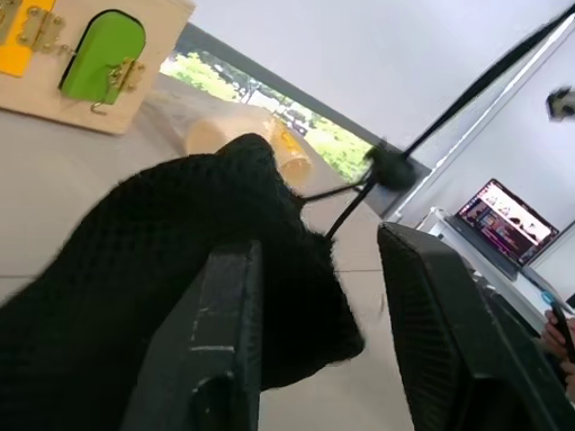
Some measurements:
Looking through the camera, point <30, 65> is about 11.1 inches away.
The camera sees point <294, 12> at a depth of 34.0 inches.
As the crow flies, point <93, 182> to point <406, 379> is 11.0 inches.
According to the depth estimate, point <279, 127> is 19.8 inches from the camera.
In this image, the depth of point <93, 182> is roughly 11.9 inches.
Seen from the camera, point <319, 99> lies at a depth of 41.9 inches.
